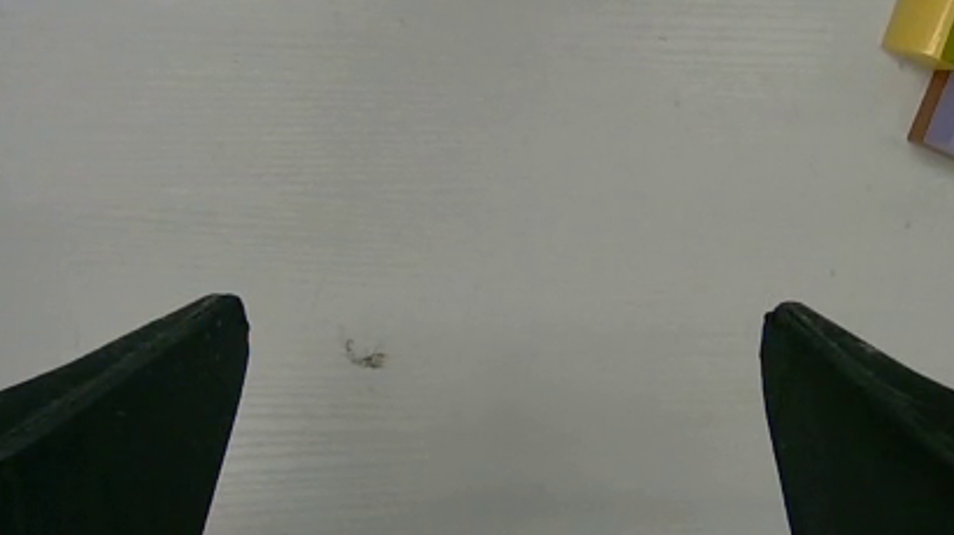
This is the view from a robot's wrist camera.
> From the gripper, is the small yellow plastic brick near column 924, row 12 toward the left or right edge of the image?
right
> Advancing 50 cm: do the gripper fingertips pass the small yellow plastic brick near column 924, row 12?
yep
